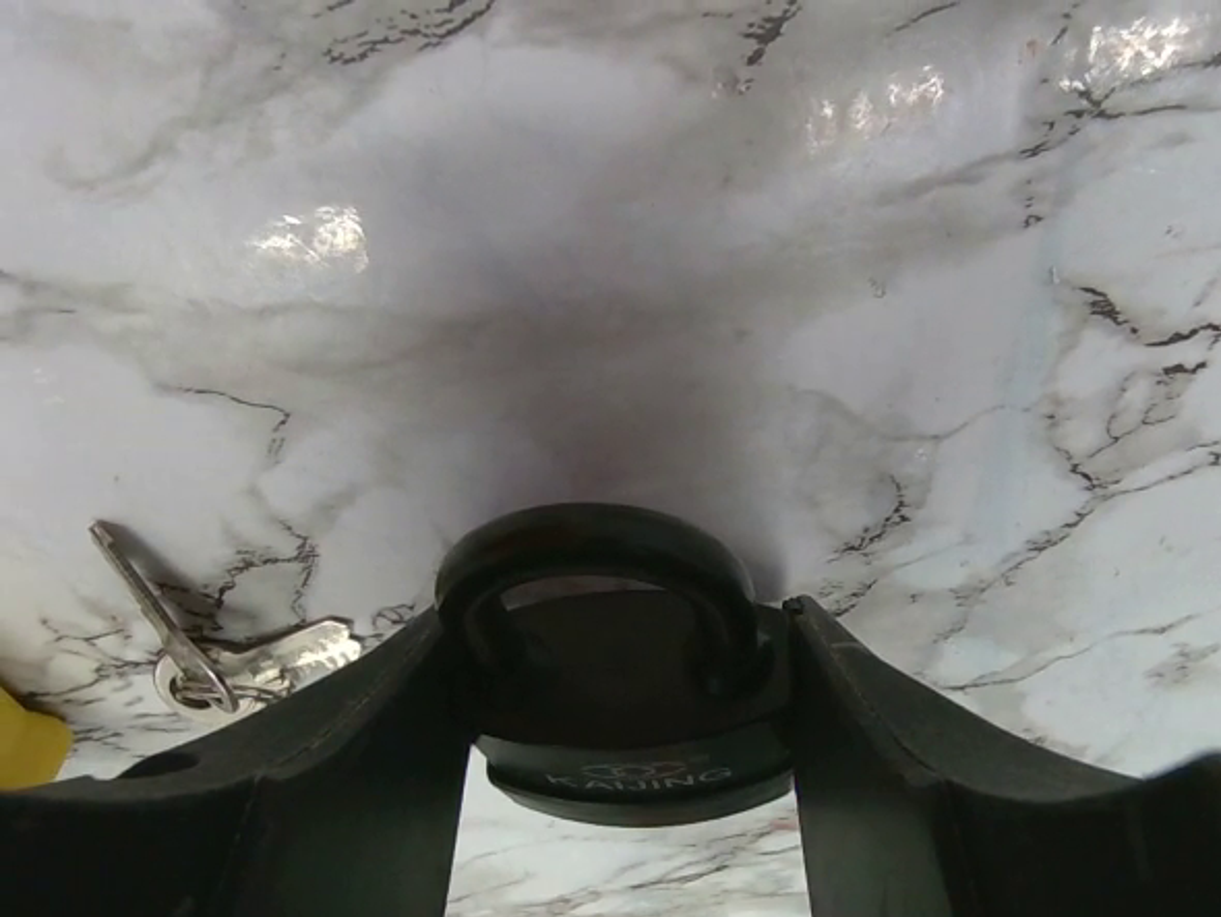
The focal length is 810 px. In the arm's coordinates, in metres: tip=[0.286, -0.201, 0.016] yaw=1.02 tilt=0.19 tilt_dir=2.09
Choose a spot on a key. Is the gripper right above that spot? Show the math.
Key: pixel (195, 667)
Where the gripper would land: (633, 608)
Offset right in the picture ~ -0.084 m
Offset up in the picture ~ -0.012 m
Picture right, in the arm's axes = (cos(yaw), sin(yaw)) = (cos(1.02), sin(1.02)) = (0.523, 0.852)
Picture up, in the arm's axes = (-sin(yaw), cos(yaw)) = (-0.852, 0.523)
Move = offset right * picture right + offset up * picture up = -0.084 * (0.523, 0.852) + (-0.012) * (-0.852, 0.523) = (-0.034, -0.078) m
Target = tip + move = (0.286, -0.201) + (-0.034, -0.078) = (0.252, -0.279) m
Length of the move = sqrt((-0.034)**2 + (-0.078)**2) = 0.085 m
Lined up (within 0.02 m)? 0.085 >= 0.02, so no
